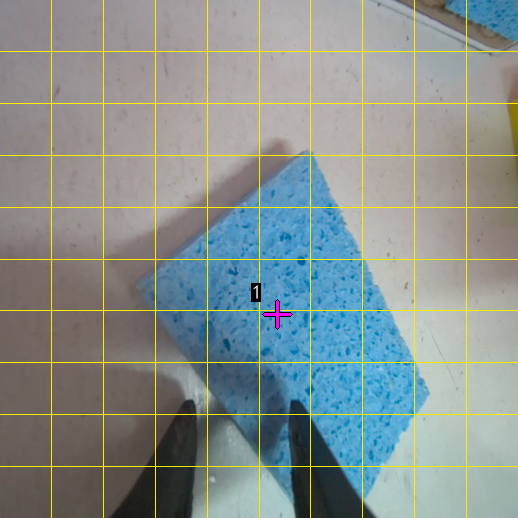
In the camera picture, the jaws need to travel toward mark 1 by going up.
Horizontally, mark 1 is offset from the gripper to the right.
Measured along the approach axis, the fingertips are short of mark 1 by 2 cm.
